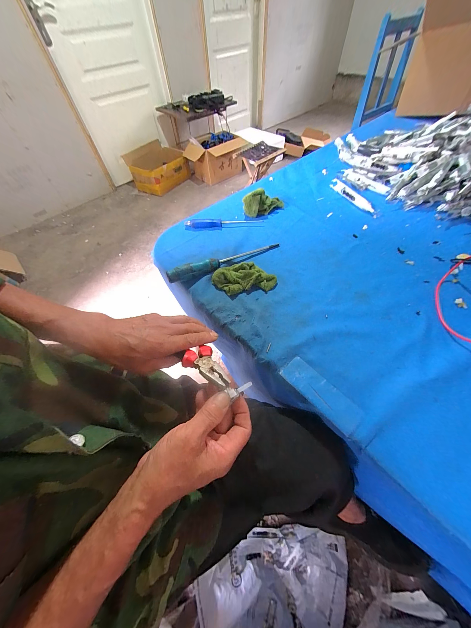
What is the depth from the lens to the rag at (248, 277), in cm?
41.3
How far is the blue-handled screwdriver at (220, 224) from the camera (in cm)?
53.1
